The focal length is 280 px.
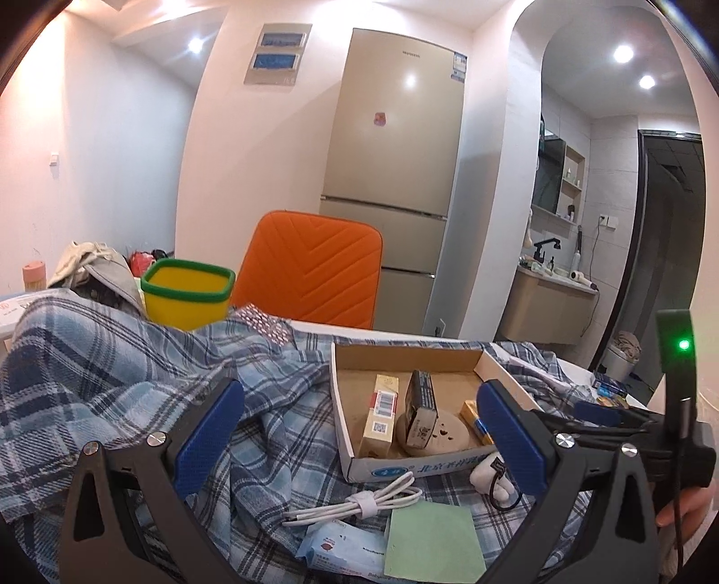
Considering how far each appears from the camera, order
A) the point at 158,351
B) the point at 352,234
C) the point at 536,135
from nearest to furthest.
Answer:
the point at 158,351 → the point at 352,234 → the point at 536,135

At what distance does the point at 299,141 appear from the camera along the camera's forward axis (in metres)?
1.318

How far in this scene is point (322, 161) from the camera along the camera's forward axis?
137.5 cm

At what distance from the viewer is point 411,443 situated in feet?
0.727

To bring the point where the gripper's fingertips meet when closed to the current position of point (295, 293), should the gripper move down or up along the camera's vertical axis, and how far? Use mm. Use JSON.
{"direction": "up", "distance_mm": 52}

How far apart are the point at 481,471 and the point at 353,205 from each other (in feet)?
3.156

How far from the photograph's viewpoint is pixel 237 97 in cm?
116.5

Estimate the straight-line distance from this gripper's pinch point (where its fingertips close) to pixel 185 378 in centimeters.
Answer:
10.7

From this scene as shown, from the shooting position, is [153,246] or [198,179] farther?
[153,246]

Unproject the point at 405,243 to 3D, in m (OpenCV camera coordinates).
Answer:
(0.185, -0.225, 1.068)

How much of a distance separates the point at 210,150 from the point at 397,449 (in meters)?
1.697

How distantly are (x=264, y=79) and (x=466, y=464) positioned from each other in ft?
5.992

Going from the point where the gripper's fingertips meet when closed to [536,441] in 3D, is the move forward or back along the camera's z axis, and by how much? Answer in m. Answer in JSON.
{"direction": "back", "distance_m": 0.067}

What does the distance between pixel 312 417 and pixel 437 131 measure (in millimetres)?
1089

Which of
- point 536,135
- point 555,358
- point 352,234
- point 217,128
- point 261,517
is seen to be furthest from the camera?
point 217,128

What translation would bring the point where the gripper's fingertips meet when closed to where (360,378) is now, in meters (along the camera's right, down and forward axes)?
(0.003, 0.066, 0.216)

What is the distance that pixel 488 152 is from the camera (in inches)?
44.94

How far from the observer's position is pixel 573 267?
1589 mm

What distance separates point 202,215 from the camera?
1395mm

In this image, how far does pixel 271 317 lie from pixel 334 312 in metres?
0.237

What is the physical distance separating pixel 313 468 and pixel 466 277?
128.9 centimetres

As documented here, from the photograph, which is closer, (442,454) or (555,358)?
(442,454)

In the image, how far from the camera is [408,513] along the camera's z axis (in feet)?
0.519

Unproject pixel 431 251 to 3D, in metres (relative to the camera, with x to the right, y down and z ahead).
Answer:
(0.300, -0.198, 1.092)

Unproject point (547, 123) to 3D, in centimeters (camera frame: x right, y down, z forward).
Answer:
(138.2, -129.3, 134.4)

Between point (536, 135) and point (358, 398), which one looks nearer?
point (358, 398)

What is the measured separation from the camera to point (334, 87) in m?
1.217
